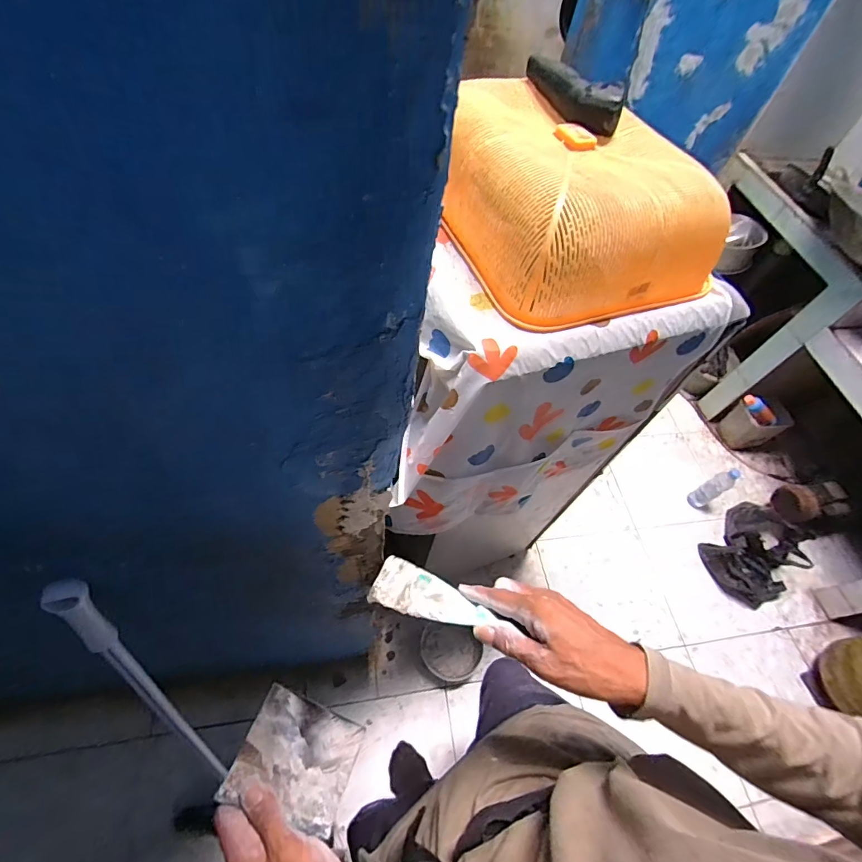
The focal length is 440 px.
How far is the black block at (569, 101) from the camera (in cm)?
60.2
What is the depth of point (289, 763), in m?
0.408
